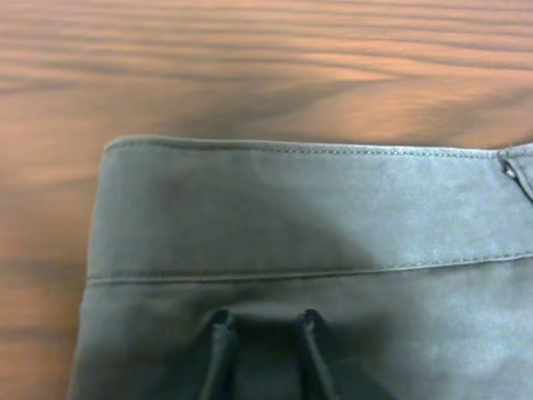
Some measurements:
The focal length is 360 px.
1. Robot, how far forward along the tool axis is the grey cloth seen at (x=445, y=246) from your fingertips?
3.1 centimetres
2. So is the grey cloth left of the fingers, or right of them?
Right
